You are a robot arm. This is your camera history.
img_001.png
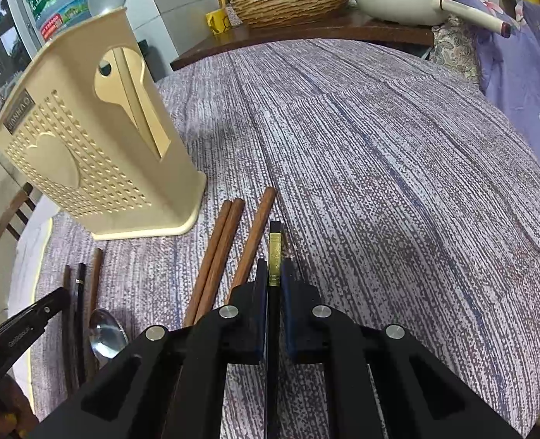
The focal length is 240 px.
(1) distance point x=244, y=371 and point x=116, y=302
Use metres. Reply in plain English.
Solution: It's about 0.114 meters.
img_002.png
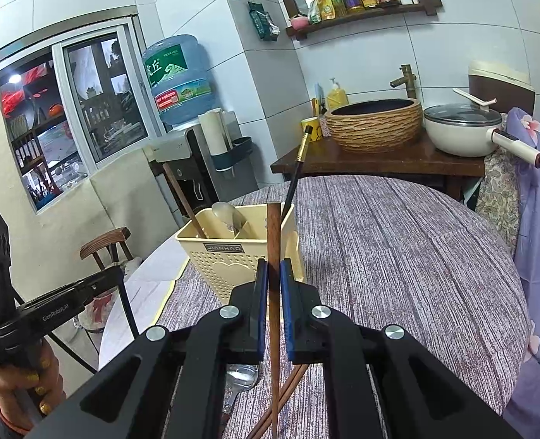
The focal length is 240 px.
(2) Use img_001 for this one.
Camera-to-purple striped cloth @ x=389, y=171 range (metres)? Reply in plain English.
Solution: The purple striped cloth @ x=389, y=171 sits about 0.154 meters away.
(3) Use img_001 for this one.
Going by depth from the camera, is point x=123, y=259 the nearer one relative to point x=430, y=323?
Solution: no
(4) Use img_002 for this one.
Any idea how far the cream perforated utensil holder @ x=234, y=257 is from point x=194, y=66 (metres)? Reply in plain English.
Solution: Straight line: 0.890 meters.
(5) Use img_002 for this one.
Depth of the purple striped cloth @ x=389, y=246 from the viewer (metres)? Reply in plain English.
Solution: It's about 0.368 meters away.
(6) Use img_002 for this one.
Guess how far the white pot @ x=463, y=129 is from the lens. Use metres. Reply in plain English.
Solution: The white pot @ x=463, y=129 sits about 0.447 meters away.
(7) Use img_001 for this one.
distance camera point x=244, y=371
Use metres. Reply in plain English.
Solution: The depth is 0.106 meters.
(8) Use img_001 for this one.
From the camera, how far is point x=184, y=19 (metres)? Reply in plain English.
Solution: It's about 0.603 meters away.
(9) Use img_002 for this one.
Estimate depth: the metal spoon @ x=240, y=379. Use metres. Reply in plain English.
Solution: Close to 0.233 meters.
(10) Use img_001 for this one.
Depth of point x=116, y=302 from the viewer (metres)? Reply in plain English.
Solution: The camera is 0.148 meters from point x=116, y=302.
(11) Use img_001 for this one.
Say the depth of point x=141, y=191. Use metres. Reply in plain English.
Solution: Roughly 0.133 meters from the viewpoint.
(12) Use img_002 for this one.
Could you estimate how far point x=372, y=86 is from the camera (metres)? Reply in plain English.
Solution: Approximately 0.907 meters.
